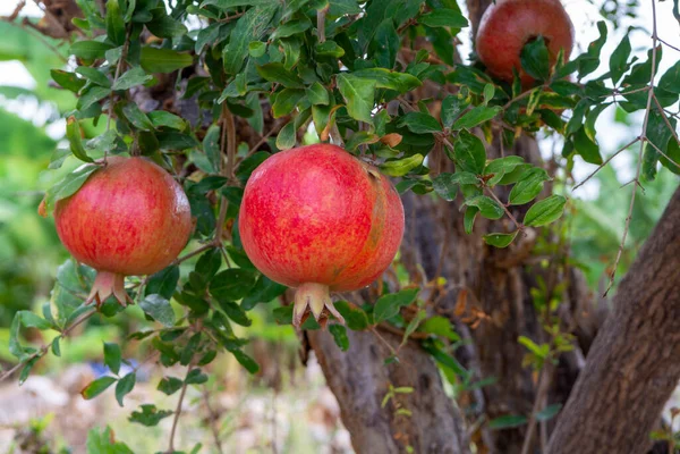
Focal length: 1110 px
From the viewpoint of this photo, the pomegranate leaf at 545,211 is 26.2 inches away.
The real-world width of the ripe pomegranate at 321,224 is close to 3.5 inches.
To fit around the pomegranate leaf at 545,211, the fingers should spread 0.5 inches.
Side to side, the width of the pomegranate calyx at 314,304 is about 1.2 inches.
